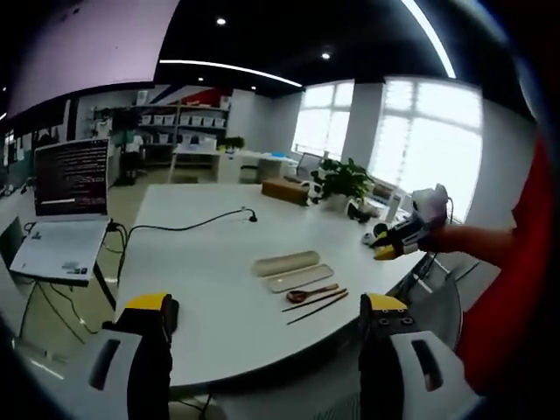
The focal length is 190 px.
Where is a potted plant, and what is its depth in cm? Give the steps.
Position in the image: (343, 181)
Edges: (326, 159), (351, 198)
Apparent size = √((351 - 326)² + (198 - 159)²) = 46 px
Physical size ≈ 30.9 cm
Distance from the camera = focal length · physical size / apparent size = 190 · 30.9 / 46 = 127.6 cm
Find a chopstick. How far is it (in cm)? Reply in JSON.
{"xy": [345, 295], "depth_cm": 49.8}
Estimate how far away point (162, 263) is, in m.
0.473
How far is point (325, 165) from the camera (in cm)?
122.0
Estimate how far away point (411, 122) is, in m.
1.986
